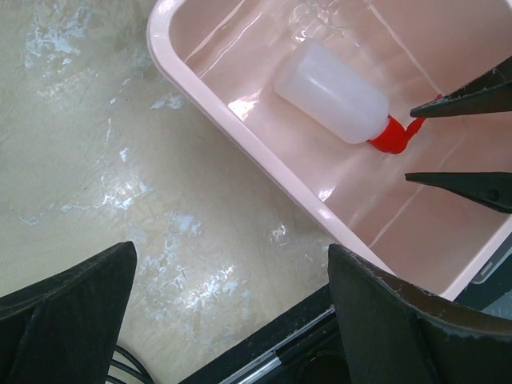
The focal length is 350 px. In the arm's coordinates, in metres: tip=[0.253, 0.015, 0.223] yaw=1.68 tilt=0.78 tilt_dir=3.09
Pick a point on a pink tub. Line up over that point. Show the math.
Pink tub: pixel (371, 198)
Going straight down, the gripper lands at: (205, 201)
Error right in the picture ≈ 0.187 m
Error up in the picture ≈ 0.003 m
Picture right, in the arm's axes = (cos(yaw), sin(yaw)) = (cos(1.68), sin(1.68)) = (-0.109, 0.994)
Picture up, in the arm's axes = (-sin(yaw), cos(yaw)) = (-0.994, -0.109)
Move = error right × picture right + error up × picture up = 0.187 × (-0.109, 0.994) + 0.003 × (-0.994, -0.109) = (-0.023, 0.186) m
Goal = tip + move = (0.253, 0.015) + (-0.023, 0.186) = (0.230, 0.201) m
Distance to move = √((-0.023)² + 0.186²) = 0.187 m
Lined up already (within 0.02 m)? 0.187 ≥ 0.02, so no
